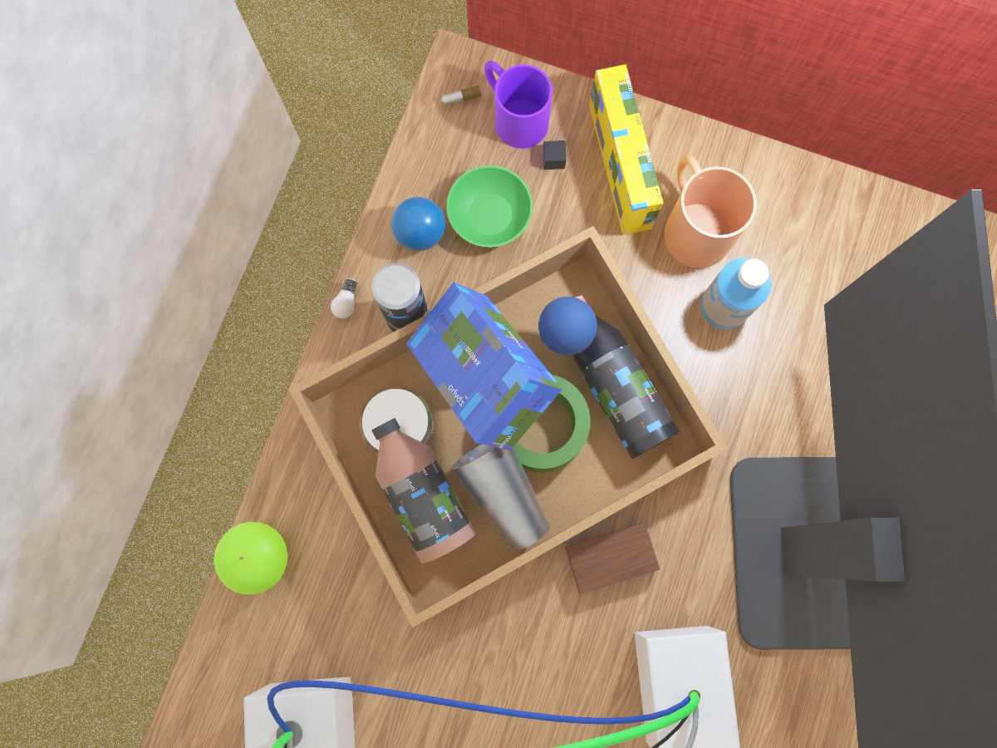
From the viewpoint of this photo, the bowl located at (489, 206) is 117.6 cm away.
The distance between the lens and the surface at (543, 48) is 141.9 cm.
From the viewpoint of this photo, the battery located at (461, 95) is 119.5 cm away.
